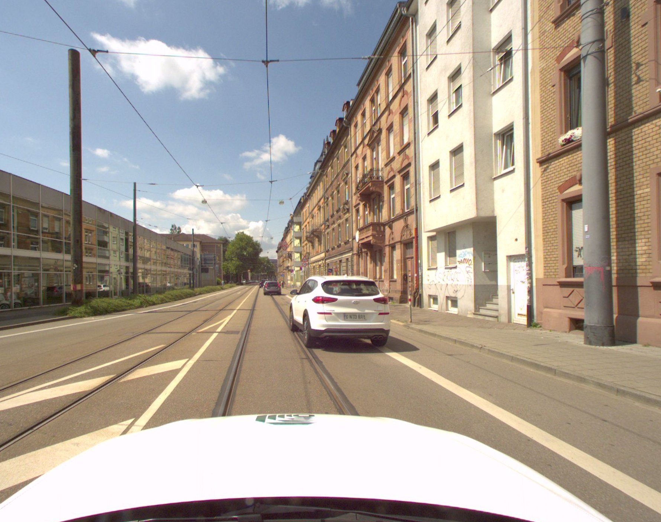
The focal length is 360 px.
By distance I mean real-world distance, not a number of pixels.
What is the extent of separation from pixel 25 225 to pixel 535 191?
30.6 m

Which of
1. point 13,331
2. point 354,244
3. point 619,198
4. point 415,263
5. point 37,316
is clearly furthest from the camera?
point 354,244

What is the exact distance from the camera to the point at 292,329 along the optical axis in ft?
34.2

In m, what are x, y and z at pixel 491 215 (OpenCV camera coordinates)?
(5.12, -1.44, 12.77)

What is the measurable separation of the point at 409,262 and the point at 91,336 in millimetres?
15744

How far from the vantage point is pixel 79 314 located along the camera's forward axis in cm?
1490

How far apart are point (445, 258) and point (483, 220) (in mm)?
2563

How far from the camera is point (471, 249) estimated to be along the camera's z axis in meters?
14.1

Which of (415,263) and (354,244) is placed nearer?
(415,263)

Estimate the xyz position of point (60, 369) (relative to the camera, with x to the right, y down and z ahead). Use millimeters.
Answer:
(-4617, 1822, 5502)

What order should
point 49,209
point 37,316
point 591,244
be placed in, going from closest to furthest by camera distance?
point 591,244 < point 37,316 < point 49,209

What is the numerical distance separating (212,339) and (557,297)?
9.02m

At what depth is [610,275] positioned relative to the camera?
8883mm

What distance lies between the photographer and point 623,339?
8.52 metres

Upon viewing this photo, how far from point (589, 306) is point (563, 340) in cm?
98

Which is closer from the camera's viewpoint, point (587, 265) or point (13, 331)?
point (587, 265)

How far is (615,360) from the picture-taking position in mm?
6700

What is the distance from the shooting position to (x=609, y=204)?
8995mm

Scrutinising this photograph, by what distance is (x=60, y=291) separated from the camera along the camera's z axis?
20.3 metres

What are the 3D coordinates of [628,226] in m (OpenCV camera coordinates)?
(6.13, -0.68, 8.59)

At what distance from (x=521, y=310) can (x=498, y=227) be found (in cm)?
271

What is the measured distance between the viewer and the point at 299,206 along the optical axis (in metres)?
67.2

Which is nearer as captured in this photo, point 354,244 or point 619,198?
point 619,198
